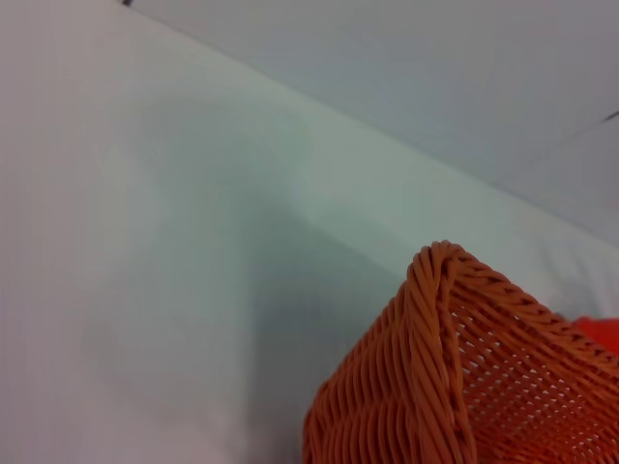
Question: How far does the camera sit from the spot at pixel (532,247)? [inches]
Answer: Maybe 23.4 in.

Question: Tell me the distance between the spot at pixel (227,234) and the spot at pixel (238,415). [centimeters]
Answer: Estimated: 9.2 cm.

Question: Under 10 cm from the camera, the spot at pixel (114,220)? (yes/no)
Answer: No

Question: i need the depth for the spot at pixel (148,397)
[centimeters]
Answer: Its depth is about 23.2 cm.

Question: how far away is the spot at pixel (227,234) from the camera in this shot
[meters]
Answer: Somewhere near 0.304 m.

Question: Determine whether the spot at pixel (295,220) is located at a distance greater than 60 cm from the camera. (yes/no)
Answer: No

